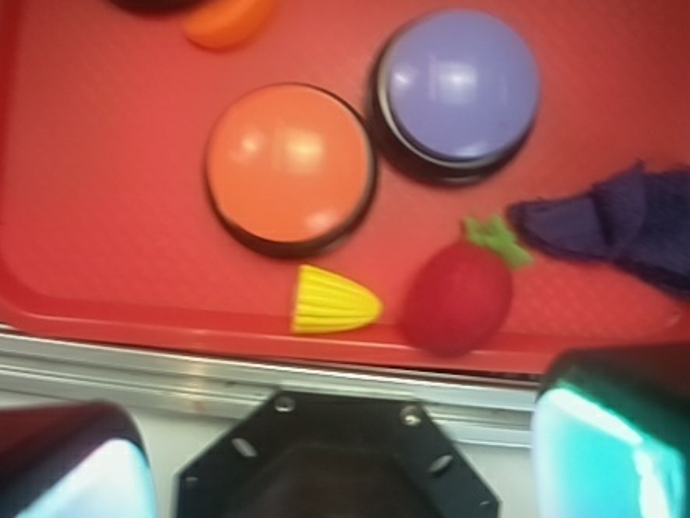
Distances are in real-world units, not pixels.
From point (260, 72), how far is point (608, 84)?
0.621 ft

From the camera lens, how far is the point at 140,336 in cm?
24.7

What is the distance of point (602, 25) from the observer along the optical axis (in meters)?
0.274

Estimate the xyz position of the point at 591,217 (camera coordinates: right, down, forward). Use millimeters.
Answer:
(122, -21, 250)

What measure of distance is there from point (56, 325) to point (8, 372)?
0.041 metres

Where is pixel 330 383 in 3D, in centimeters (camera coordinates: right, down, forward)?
(-0.7, 6.2, 25.5)

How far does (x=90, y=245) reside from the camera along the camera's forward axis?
257 mm

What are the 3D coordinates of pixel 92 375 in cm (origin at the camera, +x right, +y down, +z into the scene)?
(-12.6, 5.8, 25.2)

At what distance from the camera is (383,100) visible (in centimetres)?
24.4

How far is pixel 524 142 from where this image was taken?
25.2 centimetres

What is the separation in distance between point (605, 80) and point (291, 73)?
0.171m

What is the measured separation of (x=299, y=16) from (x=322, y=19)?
0.012 meters

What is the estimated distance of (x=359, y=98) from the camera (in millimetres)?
267

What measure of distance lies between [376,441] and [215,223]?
13.3cm

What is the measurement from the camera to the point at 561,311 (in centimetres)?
26.4

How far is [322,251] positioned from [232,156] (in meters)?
0.063

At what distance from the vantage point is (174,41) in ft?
0.867

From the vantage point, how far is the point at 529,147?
27.0cm
